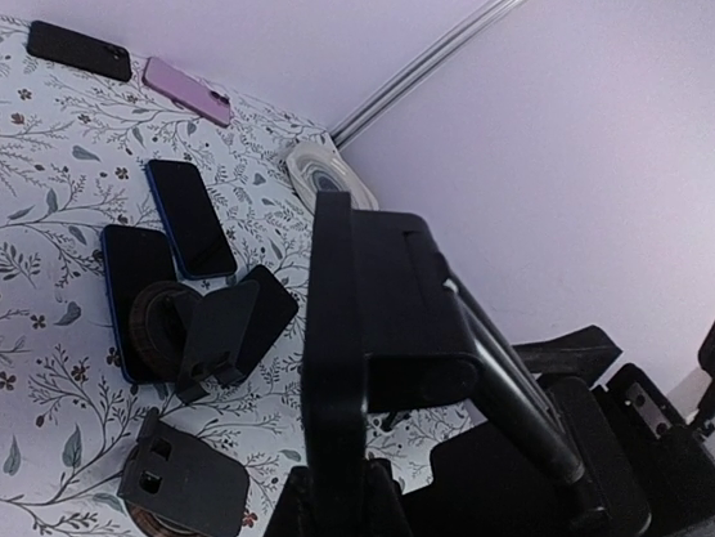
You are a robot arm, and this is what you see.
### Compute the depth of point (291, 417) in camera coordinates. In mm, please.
411 millimeters

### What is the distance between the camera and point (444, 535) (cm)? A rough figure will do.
13 centimeters

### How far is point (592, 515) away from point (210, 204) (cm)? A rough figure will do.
46 centimeters

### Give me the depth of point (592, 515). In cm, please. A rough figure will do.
10 centimeters

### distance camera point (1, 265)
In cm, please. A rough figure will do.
26 centimeters

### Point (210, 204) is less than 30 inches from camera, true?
yep

